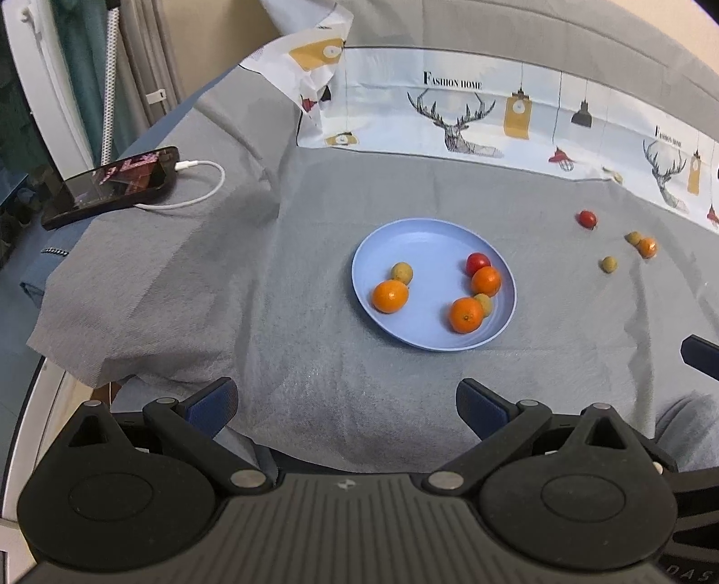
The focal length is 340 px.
- Which is the far one, the surface at (569, 541) or the surface at (323, 335)?
a. the surface at (323, 335)
b. the surface at (569, 541)
- a. the surface at (323, 335)
- nearer the camera? the surface at (225, 313) or the surface at (186, 263)
a. the surface at (186, 263)
b. the surface at (225, 313)
- a. the surface at (186, 263)
- nearer the camera? the surface at (238, 175) or the surface at (200, 211)
a. the surface at (200, 211)
b. the surface at (238, 175)
- a. the surface at (200, 211)
- Under 70 cm from the camera, the surface at (466, 322)?
a. No
b. Yes
- b. Yes
- Not the pixel distance, the real one: how far is the surface at (225, 313) from the surface at (323, 335)?
a. 7 cm
b. 17 cm
c. 11 cm
- c. 11 cm
